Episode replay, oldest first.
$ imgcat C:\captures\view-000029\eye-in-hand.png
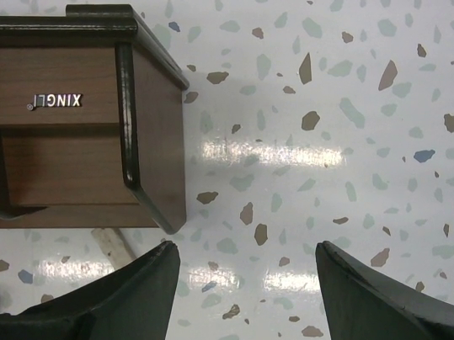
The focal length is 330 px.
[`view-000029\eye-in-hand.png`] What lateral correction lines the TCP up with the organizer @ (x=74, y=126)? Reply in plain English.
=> Estimate: 0.092 m to the left.
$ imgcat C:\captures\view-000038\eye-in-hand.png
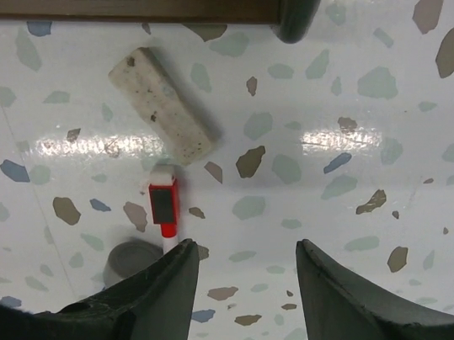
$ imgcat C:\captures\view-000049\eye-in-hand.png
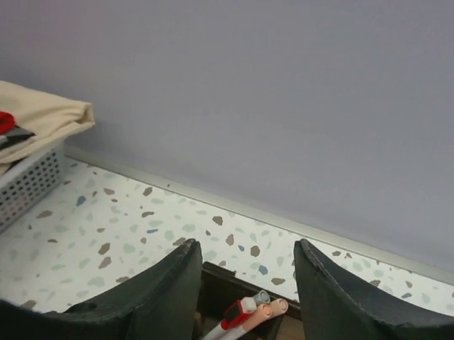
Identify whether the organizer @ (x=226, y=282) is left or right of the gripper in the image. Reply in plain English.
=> For the organizer @ (x=226, y=282), it's left.
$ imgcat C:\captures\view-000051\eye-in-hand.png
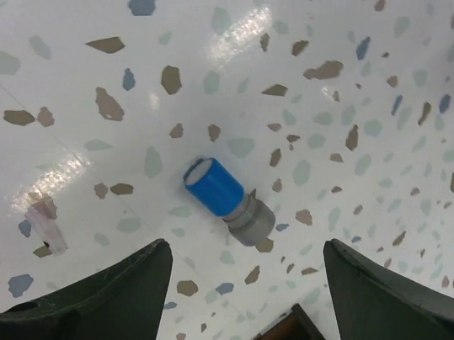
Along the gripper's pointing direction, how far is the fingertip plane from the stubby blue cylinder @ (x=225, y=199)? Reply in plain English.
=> Approximately 0.058 m.
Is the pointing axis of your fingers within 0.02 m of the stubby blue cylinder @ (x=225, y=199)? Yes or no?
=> no
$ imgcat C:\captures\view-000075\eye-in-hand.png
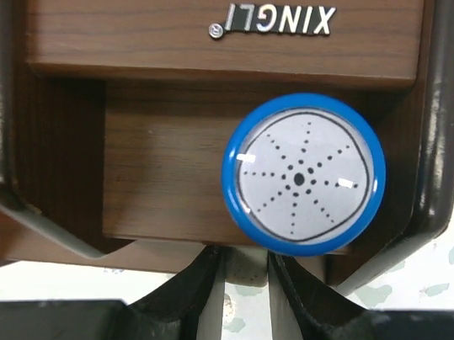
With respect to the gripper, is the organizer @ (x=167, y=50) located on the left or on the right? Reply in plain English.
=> The organizer @ (x=167, y=50)? left.
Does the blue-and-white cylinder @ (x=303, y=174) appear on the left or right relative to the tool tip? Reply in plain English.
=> Right, that's it.
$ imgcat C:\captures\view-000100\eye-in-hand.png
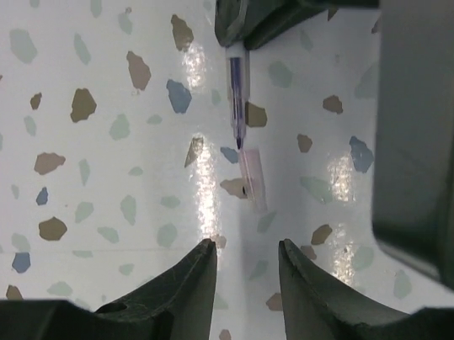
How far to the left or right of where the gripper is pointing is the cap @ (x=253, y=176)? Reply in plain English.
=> Roughly 0.003 m to the right.
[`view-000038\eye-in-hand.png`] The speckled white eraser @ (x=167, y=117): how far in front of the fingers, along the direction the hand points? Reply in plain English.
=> Approximately 0.048 m.
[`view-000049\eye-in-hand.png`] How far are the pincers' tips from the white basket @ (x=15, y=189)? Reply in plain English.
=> Around 0.424 m, I'd say.
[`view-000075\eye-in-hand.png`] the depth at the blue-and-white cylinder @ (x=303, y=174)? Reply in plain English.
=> I'd estimate 0.071 m.
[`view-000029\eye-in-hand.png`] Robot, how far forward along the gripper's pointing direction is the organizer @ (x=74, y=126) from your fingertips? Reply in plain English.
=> That'd be 0.064 m.
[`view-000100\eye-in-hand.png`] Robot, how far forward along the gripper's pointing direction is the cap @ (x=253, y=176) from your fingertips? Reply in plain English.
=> I'd say 0.049 m.
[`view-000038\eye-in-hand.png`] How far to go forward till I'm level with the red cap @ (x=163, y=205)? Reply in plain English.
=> 0.032 m from the fingertips.
